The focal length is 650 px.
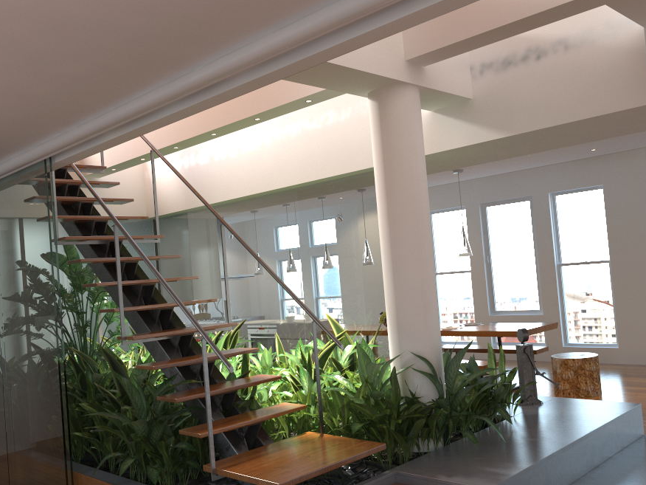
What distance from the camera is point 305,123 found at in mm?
5679

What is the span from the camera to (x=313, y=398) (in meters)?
4.34

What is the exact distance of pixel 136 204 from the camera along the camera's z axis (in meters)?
7.41

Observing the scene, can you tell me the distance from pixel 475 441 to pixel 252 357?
2.24 meters

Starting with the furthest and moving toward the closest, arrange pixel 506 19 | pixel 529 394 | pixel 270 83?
1. pixel 529 394
2. pixel 506 19
3. pixel 270 83

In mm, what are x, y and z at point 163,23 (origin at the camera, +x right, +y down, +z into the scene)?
(-546, -745, 2237)

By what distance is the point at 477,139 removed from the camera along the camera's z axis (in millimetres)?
4532

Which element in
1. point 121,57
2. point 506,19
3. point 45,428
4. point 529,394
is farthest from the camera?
point 529,394

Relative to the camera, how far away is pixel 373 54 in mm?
3788

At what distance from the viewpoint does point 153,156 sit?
16.4ft

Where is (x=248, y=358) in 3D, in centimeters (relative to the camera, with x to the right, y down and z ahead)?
(-52, 81, 455)

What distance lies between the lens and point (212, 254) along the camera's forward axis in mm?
6881

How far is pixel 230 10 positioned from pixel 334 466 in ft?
7.03

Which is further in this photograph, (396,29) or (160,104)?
(160,104)

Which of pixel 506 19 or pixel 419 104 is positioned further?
pixel 419 104

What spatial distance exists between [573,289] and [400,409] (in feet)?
19.0

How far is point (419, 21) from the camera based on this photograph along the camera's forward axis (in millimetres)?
2219

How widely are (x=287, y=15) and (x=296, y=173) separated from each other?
351cm

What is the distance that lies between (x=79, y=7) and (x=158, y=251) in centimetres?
574

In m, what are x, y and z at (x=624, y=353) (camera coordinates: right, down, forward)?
(3.88, 1.43, 8.47)

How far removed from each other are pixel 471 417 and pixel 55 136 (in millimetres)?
2945

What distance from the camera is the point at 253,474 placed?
3.09m

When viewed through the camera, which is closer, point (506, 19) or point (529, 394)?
point (506, 19)
